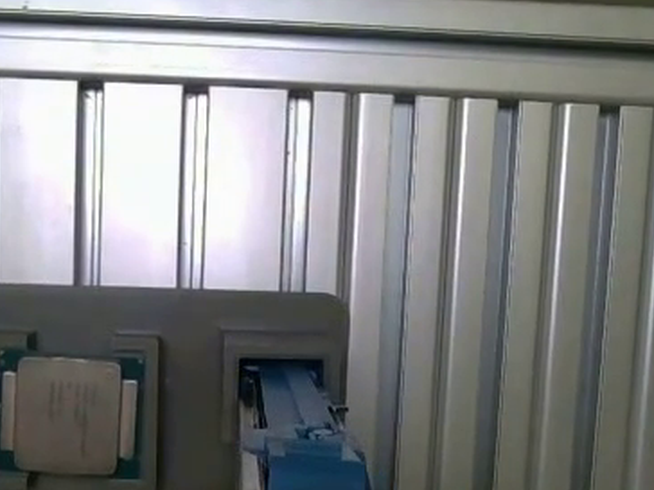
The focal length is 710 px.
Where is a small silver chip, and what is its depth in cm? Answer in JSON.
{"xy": [65, 433], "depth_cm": 25.4}
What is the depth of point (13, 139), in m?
0.265
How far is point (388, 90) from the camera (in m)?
0.268
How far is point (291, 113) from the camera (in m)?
0.269
